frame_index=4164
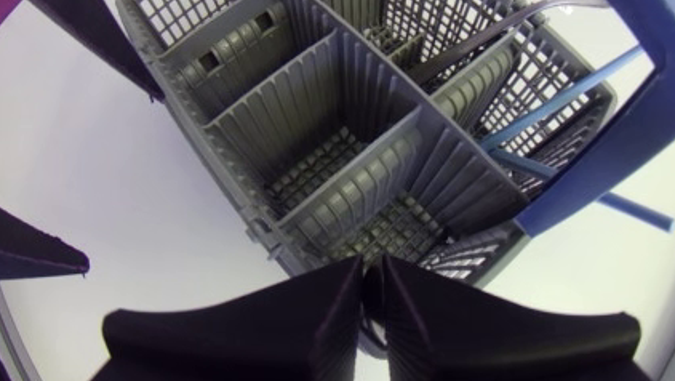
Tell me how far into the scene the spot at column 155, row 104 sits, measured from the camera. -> 0.269 metres
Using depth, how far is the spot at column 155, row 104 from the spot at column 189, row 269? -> 0.137 metres
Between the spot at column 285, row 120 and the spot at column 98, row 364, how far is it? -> 0.244 metres
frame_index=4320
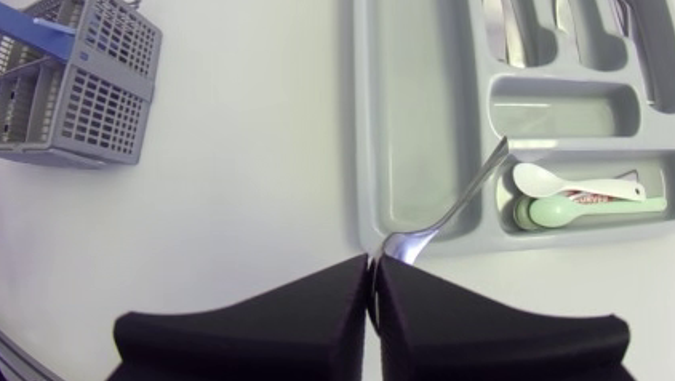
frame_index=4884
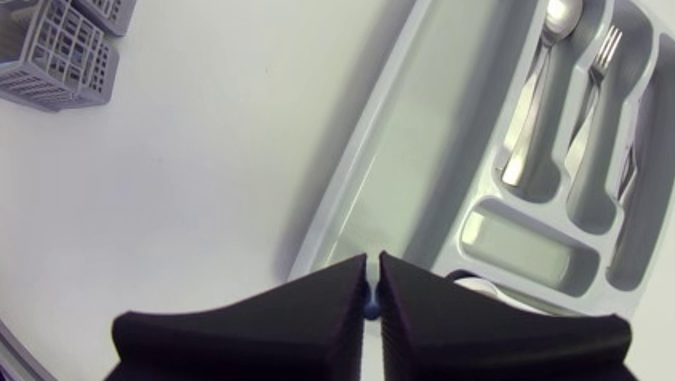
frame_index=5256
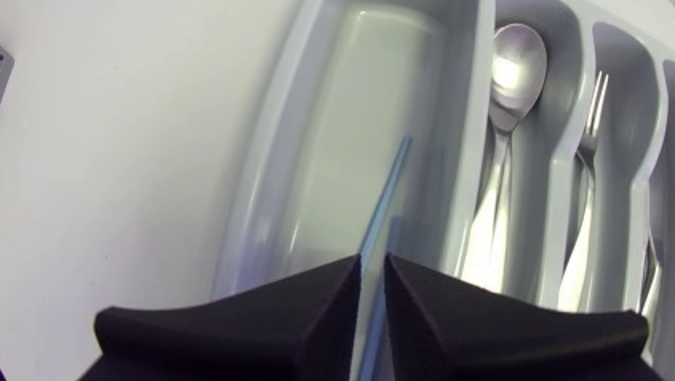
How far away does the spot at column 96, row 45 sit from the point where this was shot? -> 0.213 metres
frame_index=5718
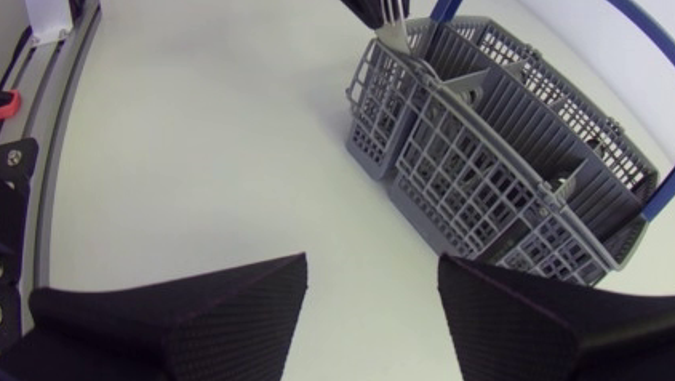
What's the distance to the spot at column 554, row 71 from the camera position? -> 0.267 metres
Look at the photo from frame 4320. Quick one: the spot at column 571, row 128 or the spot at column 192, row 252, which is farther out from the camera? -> the spot at column 192, row 252
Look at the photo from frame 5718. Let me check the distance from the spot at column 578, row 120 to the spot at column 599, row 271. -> 0.166 metres
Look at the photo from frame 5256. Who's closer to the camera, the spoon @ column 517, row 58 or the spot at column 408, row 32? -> the spoon @ column 517, row 58
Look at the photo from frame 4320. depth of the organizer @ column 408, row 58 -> 0.275 metres
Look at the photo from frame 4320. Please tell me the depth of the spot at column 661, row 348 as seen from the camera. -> 0.213 metres
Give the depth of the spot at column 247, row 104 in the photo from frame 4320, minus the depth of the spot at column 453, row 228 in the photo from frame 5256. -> 0.166 metres
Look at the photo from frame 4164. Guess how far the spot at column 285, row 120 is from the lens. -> 0.188 metres
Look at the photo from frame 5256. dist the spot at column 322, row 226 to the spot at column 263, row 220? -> 0.041 metres
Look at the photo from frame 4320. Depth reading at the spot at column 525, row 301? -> 0.248 metres
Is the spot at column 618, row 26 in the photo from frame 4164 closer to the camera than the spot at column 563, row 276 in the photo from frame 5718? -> no
